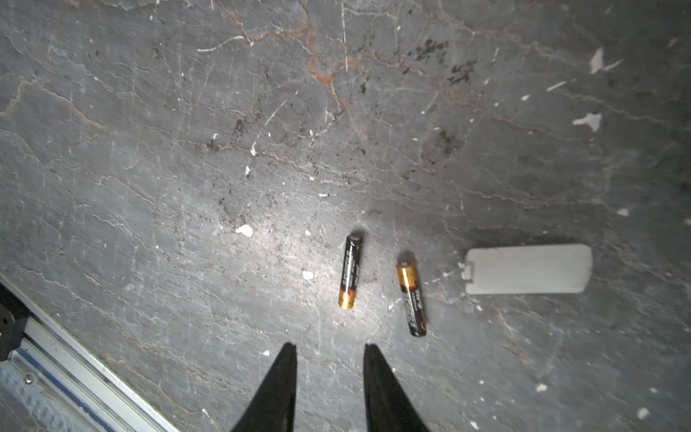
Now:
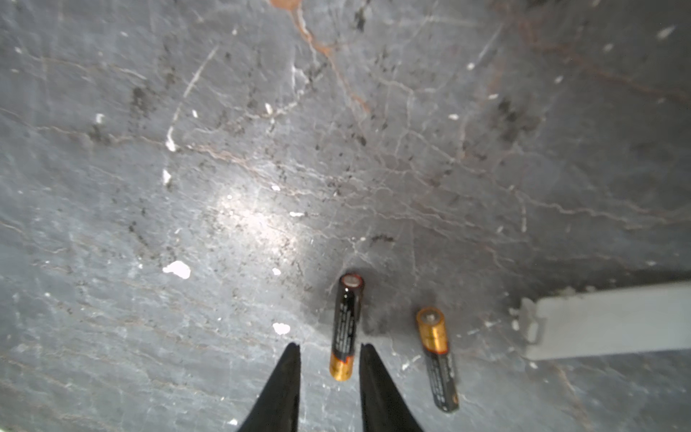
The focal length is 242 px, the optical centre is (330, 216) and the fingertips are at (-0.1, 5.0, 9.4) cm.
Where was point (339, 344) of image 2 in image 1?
[345, 280]
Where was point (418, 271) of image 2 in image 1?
[397, 234]
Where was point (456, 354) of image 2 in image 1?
[426, 297]
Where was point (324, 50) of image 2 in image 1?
[343, 103]
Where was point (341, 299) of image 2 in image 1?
[347, 249]
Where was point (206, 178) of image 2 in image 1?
[270, 171]
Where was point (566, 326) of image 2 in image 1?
[489, 269]
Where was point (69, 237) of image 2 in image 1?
[181, 207]
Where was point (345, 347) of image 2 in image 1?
[349, 282]
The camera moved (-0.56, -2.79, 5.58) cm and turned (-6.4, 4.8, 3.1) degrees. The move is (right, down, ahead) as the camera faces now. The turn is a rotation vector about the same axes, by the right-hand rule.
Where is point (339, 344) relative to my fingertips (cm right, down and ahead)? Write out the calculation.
Same point in image 1: (345, 280)
Lens distortion: small
Without the rotation = (345, 280) rotated by (6.4, -4.8, -3.1) degrees = (327, 251)
Parallax in y = 251 - 344 = -93 px
Pixels from centre = 251 - 216 = 35 px
Depth = (focal length * move down - pixels from centre * move ahead) / parallax = (242 * (-2.79) - 35 * 5.58) / (-93) = (-675.18 - 195.3) / (-93) = -870.48 / (-93) = 9.4 cm
Right of the camera ≈ 0.3 cm
Down from the camera ≈ 4.6 cm
From the fingertips = (right, down, depth) - fingertips = (0.3, 4.6, 9.4) - (-0.1, 5.0, 9.4) = (0.4, -0.4, 0.0) cm
Between the fingers? yes
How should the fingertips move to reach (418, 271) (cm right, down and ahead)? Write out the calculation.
Same point in image 1: (397, 234)
Lens distortion: small
Without the rotation = (397, 234) rotated by (6.4, -4.8, -3.1) degrees = (376, 204)
Parallax in y = 204 - 271 = -67 px
Pixels from centre = 204 - 216 = -12 px
Depth = (focal length * move down - pixels from centre * move ahead) / parallax = (242 * (-2.79) - (-12) * 5.58) / (-67) = (-675.18 - (-66.96)) / (-67) = -608.22 / (-67) = 9.1 cm
Right of the camera ≈ 3.3 cm
Down from the camera ≈ 1.9 cm
From the fingertips = (right, down, depth) - fingertips = (3.3, 1.9, 9.1) - (-0.1, 5.0, 9.4) = (3.4, -3.1, -0.3) cm
Between the fingers? no
